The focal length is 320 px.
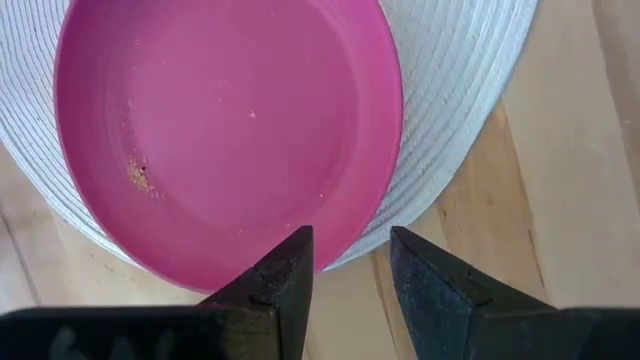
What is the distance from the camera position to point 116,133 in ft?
0.663

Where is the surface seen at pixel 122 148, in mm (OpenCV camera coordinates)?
(-127, -22, 203)

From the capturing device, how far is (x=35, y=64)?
0.708 ft

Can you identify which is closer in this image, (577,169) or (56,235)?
(577,169)

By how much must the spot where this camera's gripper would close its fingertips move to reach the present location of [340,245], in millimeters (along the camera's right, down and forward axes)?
(-2, 11, 47)

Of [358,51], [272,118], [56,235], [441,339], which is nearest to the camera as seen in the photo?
[441,339]

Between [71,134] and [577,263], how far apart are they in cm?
28.9

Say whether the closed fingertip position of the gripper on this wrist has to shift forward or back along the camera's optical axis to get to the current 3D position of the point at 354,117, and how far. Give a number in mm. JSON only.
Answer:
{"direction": "forward", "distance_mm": 54}

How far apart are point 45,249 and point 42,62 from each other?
0.450ft

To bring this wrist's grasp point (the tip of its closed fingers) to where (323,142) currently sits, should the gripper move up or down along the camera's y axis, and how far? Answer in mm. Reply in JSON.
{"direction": "up", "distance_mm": 41}

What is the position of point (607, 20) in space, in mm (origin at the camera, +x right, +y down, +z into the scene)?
(128, -73, 144)

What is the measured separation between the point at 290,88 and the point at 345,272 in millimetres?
110

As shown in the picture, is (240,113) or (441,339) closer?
(441,339)

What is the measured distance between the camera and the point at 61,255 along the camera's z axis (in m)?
0.242

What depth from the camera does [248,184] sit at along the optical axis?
0.189m

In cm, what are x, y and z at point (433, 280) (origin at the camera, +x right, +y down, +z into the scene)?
(2.5, 2.2, 7.2)

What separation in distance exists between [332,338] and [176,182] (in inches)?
5.40

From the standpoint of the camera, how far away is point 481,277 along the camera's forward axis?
70 mm

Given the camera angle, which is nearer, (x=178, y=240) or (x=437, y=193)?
(x=437, y=193)

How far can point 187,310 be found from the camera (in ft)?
0.118

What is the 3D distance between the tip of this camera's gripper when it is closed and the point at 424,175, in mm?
78

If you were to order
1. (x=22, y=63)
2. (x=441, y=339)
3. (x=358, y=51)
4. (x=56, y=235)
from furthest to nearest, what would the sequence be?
(x=56, y=235) → (x=22, y=63) → (x=358, y=51) → (x=441, y=339)

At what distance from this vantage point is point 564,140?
155 mm

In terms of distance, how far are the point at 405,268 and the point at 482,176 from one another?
3.99 inches

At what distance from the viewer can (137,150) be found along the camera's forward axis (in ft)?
0.663

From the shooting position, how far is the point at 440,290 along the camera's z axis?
0.070 m

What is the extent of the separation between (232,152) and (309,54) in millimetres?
70
